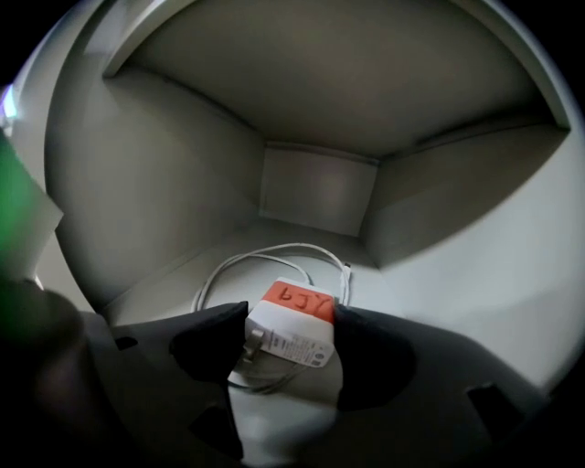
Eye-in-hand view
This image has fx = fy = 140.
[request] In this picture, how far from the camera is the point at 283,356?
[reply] Roughly 70 mm.
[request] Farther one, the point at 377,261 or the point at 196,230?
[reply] The point at 377,261.
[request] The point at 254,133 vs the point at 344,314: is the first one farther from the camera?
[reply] Yes.
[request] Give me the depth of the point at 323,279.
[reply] Roughly 170 mm.
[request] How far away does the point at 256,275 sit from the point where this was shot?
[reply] Roughly 154 mm.
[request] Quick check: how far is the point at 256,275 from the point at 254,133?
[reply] Roughly 290 mm.
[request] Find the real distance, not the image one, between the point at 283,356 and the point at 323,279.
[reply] Roughly 111 mm.
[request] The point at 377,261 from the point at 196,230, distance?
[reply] Roughly 299 mm.
